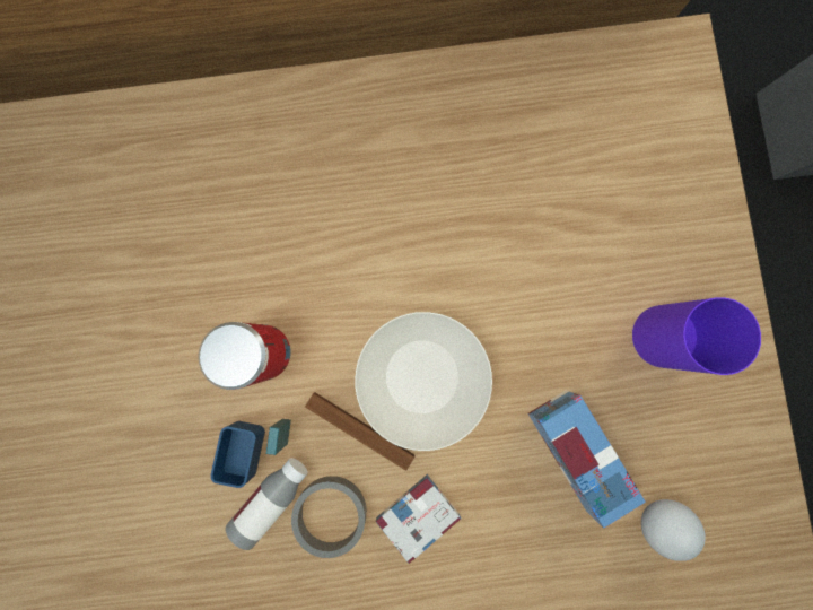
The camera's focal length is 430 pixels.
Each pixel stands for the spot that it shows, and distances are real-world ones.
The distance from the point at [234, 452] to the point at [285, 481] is 0.089m.
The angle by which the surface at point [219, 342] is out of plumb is 90 degrees.
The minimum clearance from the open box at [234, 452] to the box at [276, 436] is 0.020m.
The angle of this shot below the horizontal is 86 degrees.
